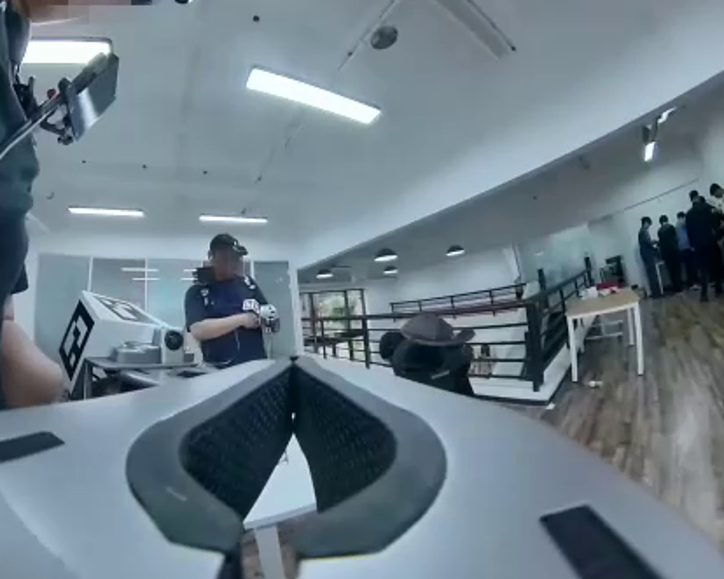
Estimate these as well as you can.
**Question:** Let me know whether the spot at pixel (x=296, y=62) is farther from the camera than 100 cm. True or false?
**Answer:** true

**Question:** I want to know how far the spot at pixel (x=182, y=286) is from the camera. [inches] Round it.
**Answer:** 164 in

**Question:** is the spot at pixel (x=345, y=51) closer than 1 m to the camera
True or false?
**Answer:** false

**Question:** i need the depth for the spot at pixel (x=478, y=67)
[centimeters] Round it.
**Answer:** 227 cm

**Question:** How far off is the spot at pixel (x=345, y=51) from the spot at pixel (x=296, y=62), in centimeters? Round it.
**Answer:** 53 cm

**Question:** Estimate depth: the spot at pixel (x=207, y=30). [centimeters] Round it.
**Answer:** 131 cm

